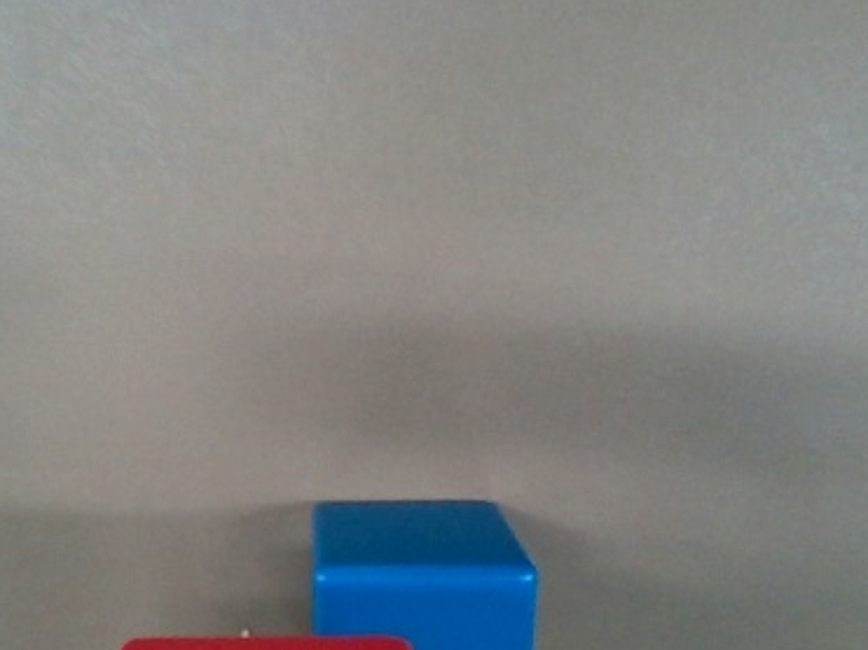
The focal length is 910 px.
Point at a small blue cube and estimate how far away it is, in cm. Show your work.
Pixel: (436, 576)
Endpoints: (314, 628), (534, 628)
Size in the image = 534 - 314 = 220 px
Actual size ≈ 4.9 cm
Distance = focal length × actual size / size in the image = 910 × 4.9 / 220 = 20.3 cm
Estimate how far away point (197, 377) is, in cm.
23.3
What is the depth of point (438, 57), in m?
0.21
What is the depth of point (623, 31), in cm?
21.3
